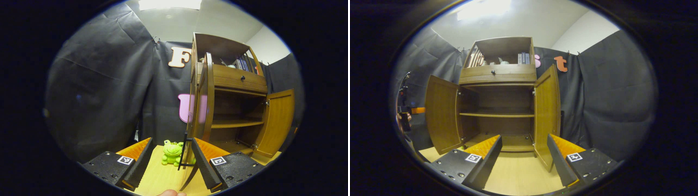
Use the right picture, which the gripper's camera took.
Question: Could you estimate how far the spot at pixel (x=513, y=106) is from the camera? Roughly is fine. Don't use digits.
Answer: eighty-four centimetres

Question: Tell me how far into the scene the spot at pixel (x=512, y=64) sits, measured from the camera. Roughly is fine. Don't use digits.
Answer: fifty-four centimetres

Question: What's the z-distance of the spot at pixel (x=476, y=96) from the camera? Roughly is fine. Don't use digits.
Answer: seventy-five centimetres

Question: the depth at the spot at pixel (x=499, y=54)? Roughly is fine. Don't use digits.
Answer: eighty-seven centimetres

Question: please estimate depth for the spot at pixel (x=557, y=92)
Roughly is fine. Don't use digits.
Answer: twenty-five centimetres

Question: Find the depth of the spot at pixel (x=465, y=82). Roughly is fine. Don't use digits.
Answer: forty-eight centimetres

